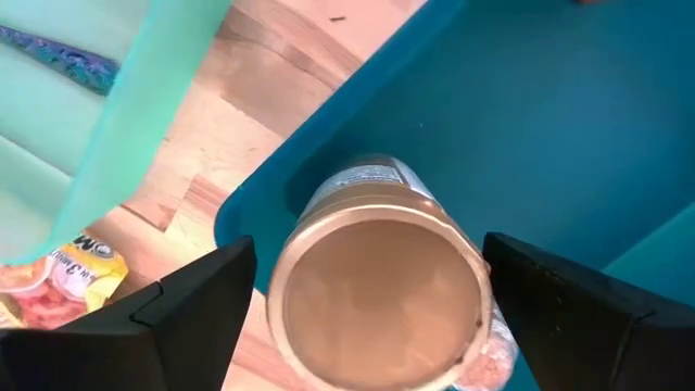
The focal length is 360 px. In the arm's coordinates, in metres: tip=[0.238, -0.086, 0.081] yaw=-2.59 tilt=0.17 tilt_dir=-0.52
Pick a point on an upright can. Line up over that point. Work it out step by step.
Upright can: pixel (374, 293)
Spot straight below the gripper: (379, 253)
Error right in the image ≈ -0.002 m
Error up in the image ≈ -0.003 m
Image right, in the arm's axes = (cos(yaw), sin(yaw)) = (cos(-2.59), sin(-2.59)) = (-0.852, -0.524)
Image up, in the arm's axes = (-sin(yaw), cos(yaw)) = (0.524, -0.852)
Move = error right · image right + error up · image up = -0.002 · (-0.852, -0.524) + (-0.003) · (0.524, -0.852) = (0.000, 0.004) m
Target = tip + move = (0.238, -0.086) + (0.000, 0.004) = (0.238, -0.082) m
Length of the move = √(0.000² + 0.004²) = 0.004 m
Lined up before moving (within 0.02 m)? 0.004 < 0.02, so yes
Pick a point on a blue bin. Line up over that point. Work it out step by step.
Blue bin: pixel (565, 120)
Spot straight below the gripper: (379, 253)
Error right in the image ≈ 0.097 m
Error up in the image ≈ 0.040 m
Image right, in the arm's axes = (cos(yaw), sin(yaw)) = (cos(-2.59), sin(-2.59)) = (-0.852, -0.524)
Image up, in the arm's axes = (-sin(yaw), cos(yaw)) = (0.524, -0.852)
Move = error right · image right + error up · image up = 0.097 · (-0.852, -0.524) + 0.040 · (0.524, -0.852) = (-0.062, -0.085) m
Target = tip + move = (0.238, -0.086) + (-0.062, -0.085) = (0.176, -0.171) m
Length of the move = √((-0.062)² + (-0.085)²) = 0.105 m
Lined up before moving (within 0.02 m)? 0.105 ≥ 0.02, so no
